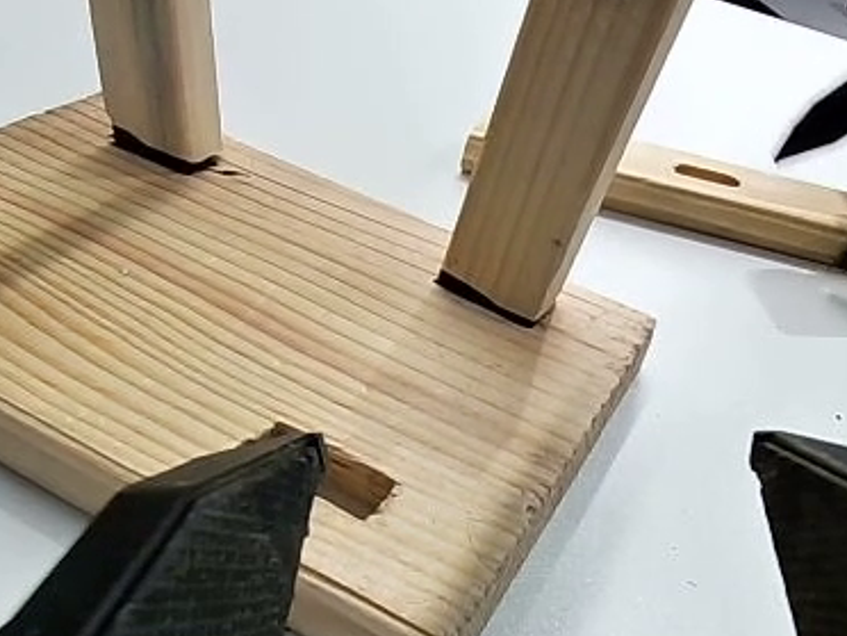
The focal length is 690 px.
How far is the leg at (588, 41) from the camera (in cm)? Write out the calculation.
True size ≈ 3.9 cm
Edges: (526, 13), (657, 72)
Size in the image = sqrt((657 - 526)^2 + (72 - 13)^2) = 144 px
Depth = focal length * true size / size in the image = 690 * 3.9 / 144 = 18.7 cm
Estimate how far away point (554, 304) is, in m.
0.237
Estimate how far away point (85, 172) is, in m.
0.241
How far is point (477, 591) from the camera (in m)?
0.157
